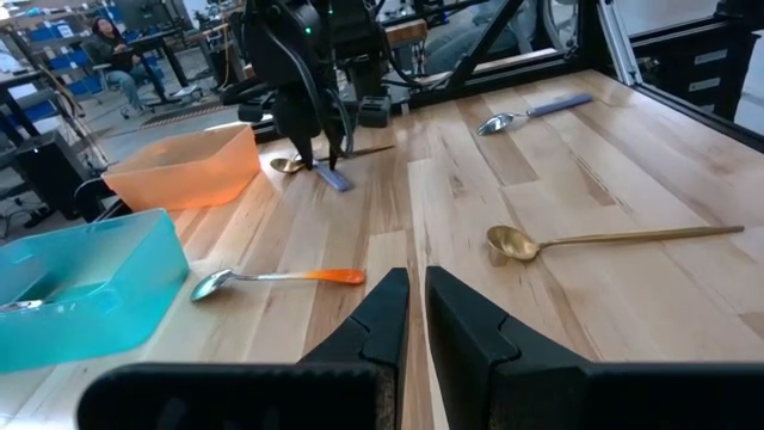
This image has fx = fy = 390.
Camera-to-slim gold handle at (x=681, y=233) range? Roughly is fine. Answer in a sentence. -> It's roughly 283 millimetres from the lens.
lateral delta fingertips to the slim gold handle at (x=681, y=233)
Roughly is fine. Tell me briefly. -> Around 208 millimetres right.
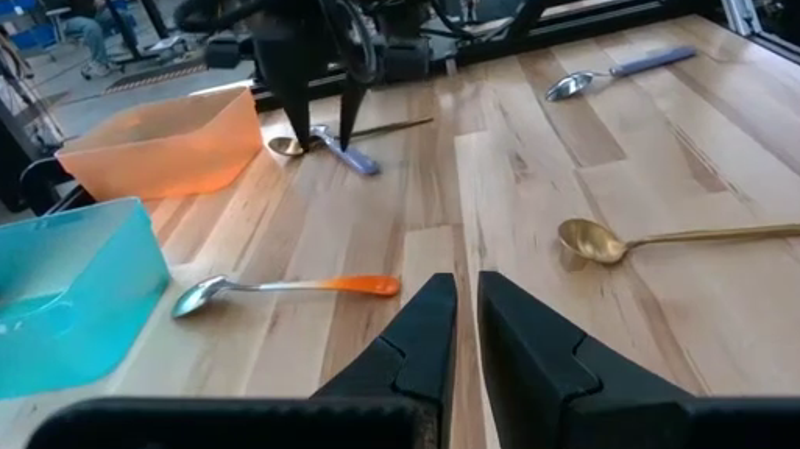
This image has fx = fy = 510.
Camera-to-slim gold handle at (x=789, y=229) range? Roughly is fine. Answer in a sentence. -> It's roughly 286 millimetres from the lens.
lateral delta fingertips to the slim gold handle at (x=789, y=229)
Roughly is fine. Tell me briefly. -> Around 198 millimetres right.
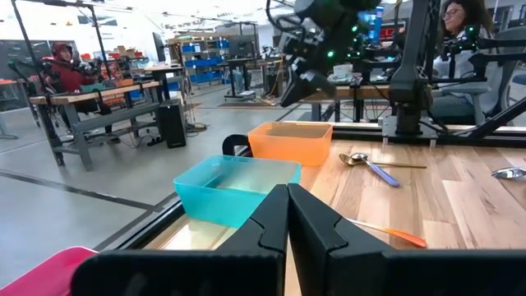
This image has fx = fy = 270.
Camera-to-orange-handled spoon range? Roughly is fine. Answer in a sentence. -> It's roughly 336 millimetres from the lens.
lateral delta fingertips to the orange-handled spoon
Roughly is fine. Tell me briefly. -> Around 183 millimetres right.
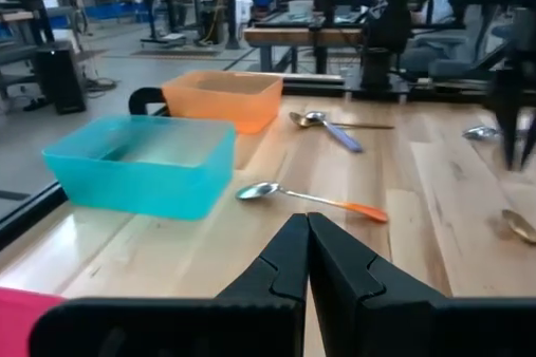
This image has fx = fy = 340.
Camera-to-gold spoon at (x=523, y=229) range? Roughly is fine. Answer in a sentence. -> It's roughly 324 millimetres from the lens.
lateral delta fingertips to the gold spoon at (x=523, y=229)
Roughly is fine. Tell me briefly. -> Around 224 millimetres right.
